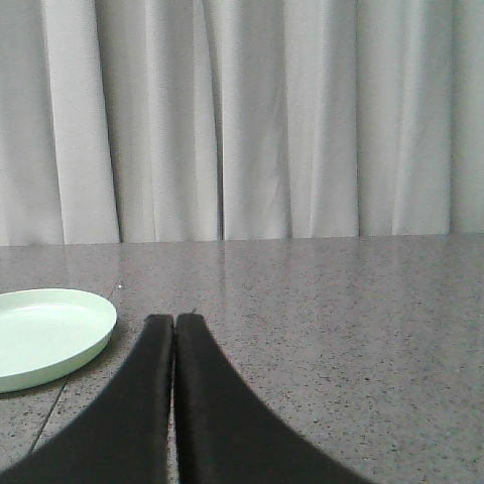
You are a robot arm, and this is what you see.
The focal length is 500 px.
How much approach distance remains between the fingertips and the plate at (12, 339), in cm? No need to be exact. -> around 29 cm
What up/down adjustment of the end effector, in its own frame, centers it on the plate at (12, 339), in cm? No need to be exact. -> down 19 cm
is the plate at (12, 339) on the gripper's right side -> nope
